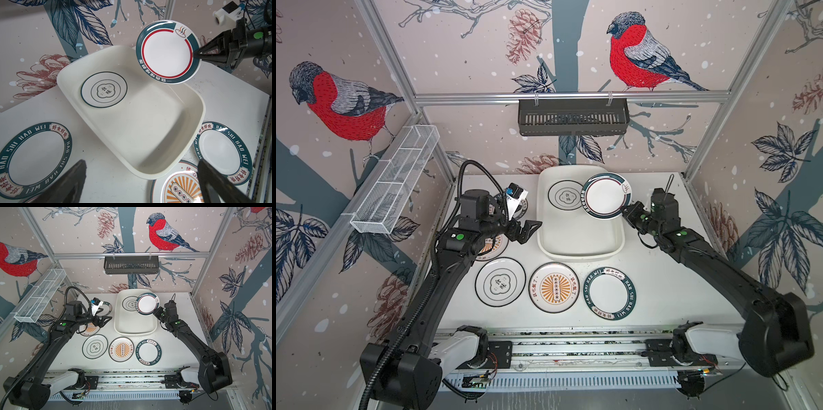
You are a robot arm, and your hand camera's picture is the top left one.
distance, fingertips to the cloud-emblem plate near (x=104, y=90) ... 41.1 centimetres.
